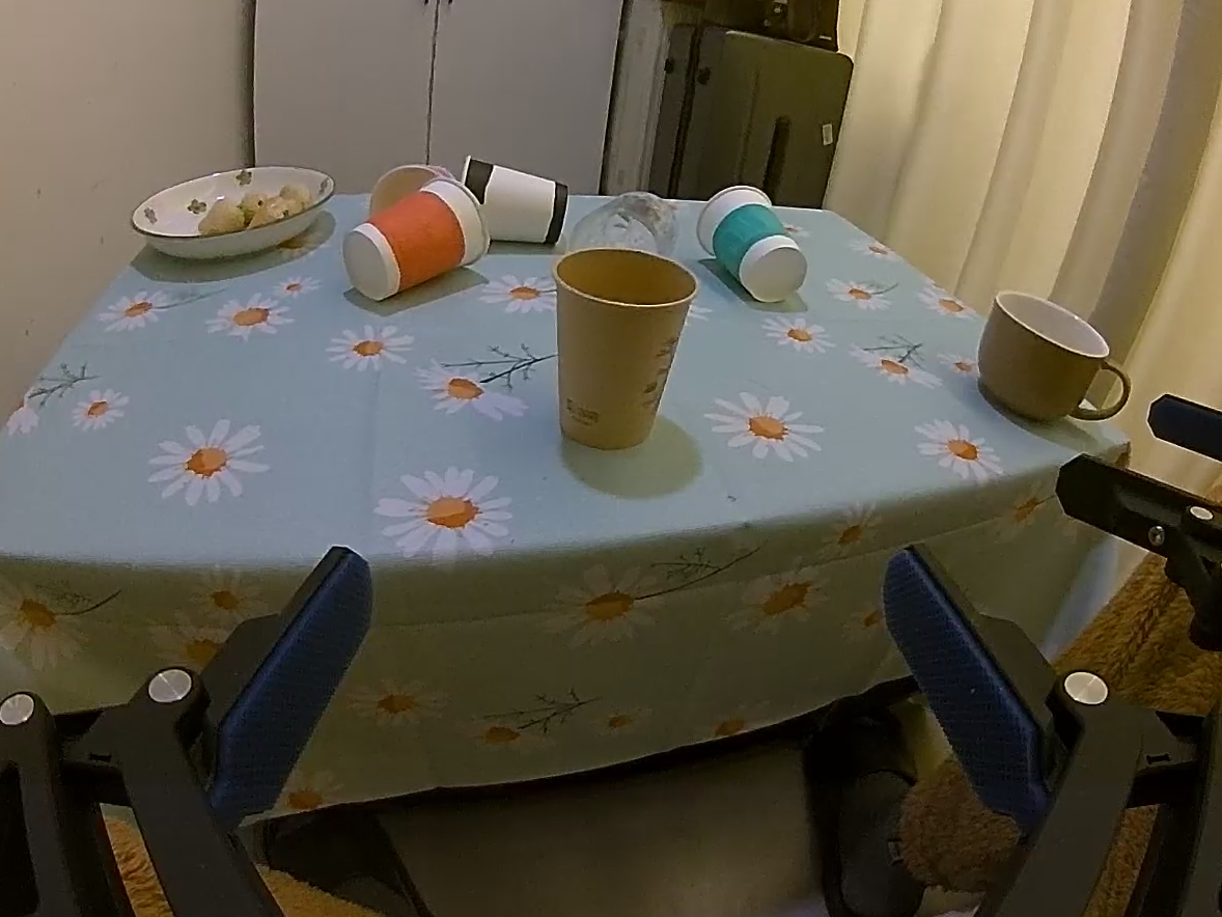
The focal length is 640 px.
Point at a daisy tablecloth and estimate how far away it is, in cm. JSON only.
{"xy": [297, 408], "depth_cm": 32.3}
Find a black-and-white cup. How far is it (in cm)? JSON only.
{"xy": [518, 196], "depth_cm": 52.6}
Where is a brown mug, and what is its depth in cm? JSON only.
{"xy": [1039, 355], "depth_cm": 38.5}
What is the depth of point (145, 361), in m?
0.33
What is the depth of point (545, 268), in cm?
52.4
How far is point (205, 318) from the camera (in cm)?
38.6
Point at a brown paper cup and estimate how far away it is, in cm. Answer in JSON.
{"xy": [621, 361], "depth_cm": 30.2}
